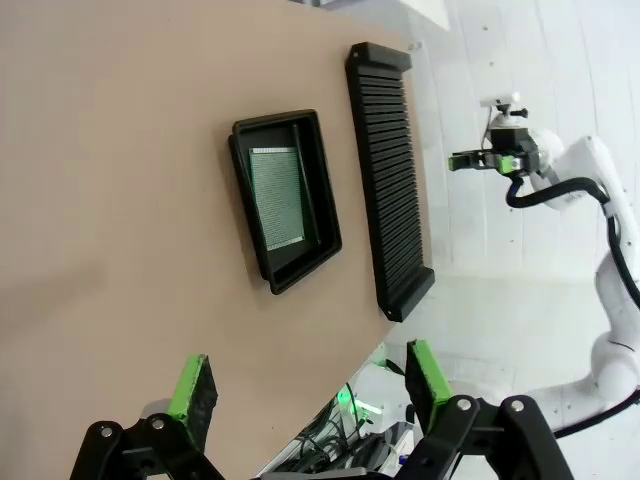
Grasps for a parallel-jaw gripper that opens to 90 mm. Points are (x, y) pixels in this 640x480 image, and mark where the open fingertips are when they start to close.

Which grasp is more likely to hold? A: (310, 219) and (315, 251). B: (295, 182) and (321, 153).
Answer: B

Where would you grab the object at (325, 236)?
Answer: [[264, 105], [273, 136]]

